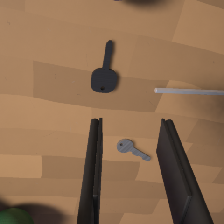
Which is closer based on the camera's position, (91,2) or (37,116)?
(91,2)

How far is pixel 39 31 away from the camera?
0.170 metres

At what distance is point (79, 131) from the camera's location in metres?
0.230

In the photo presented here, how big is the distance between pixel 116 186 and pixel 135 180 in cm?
2.5

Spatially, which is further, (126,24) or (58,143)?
(58,143)

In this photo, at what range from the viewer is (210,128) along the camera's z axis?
25.6 centimetres

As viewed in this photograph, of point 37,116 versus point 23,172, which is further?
point 23,172

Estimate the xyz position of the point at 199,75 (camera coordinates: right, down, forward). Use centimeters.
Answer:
(8.4, -3.5, 21.4)

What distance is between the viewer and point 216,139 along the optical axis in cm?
26.8

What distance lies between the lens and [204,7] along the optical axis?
0.179m

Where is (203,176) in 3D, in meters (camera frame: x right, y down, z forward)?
(0.125, 0.088, 0.304)

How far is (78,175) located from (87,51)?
0.151 m

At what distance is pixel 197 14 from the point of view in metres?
0.181

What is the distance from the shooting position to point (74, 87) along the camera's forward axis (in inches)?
7.91

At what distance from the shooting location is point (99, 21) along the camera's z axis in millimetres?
173

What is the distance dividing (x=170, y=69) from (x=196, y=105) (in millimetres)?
55

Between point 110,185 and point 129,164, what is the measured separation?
1.69 inches

